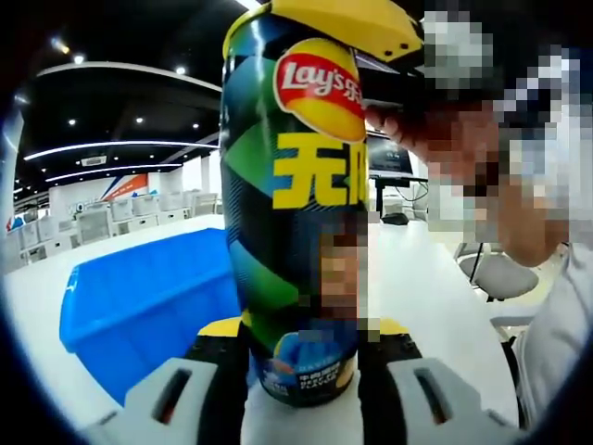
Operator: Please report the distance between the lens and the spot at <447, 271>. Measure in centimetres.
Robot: 23.7
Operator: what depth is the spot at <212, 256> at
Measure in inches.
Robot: 10.9
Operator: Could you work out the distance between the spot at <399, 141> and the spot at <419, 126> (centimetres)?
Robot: 2.3
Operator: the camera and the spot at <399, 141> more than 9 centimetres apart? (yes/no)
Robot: Yes.
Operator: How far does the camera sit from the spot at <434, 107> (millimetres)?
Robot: 103
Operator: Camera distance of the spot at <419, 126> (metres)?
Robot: 0.123
